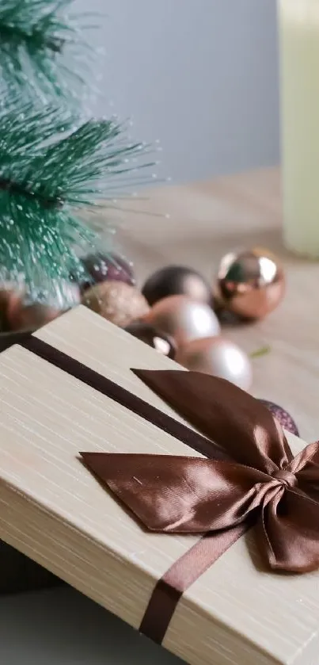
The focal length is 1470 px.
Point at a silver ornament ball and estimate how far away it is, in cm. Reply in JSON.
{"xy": [218, 360], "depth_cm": 64.4}
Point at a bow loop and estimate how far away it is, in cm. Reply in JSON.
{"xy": [223, 415], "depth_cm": 57.5}
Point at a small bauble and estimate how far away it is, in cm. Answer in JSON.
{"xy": [183, 319], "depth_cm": 67.3}
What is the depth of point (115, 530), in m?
0.524
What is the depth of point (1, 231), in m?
0.602
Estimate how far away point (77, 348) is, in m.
0.590
